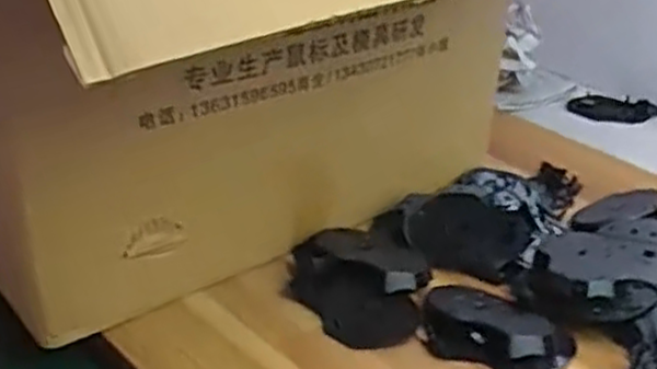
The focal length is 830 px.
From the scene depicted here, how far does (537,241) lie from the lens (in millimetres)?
737

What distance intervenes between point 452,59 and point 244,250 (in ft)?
0.890

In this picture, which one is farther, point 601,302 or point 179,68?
point 601,302

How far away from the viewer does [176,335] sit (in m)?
0.651

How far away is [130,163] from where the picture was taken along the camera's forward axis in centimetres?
61.8

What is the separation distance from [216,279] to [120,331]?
9.2 centimetres

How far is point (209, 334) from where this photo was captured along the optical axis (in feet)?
2.130

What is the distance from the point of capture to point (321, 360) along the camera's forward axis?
631mm

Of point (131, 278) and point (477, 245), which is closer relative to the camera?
point (131, 278)

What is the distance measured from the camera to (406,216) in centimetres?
78.8

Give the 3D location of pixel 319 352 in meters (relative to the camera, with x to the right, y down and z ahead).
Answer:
(-0.007, 0.129, 0.640)

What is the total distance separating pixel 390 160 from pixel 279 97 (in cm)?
16.8

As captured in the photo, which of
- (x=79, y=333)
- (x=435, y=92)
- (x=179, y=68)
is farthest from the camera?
(x=435, y=92)

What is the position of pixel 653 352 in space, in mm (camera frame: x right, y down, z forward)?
(248, 128, 626)

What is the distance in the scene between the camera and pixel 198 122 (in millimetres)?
612

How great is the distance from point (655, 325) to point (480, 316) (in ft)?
0.454

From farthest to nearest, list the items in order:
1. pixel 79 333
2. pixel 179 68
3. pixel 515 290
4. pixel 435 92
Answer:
pixel 435 92 → pixel 515 290 → pixel 79 333 → pixel 179 68

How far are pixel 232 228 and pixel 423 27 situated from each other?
9.81 inches

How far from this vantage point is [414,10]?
734 mm

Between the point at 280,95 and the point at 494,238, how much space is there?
237mm

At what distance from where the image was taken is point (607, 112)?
115.9 centimetres

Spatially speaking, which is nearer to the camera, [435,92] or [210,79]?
[210,79]

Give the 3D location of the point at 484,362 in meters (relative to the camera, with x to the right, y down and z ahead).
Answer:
(0.122, 0.140, 0.645)
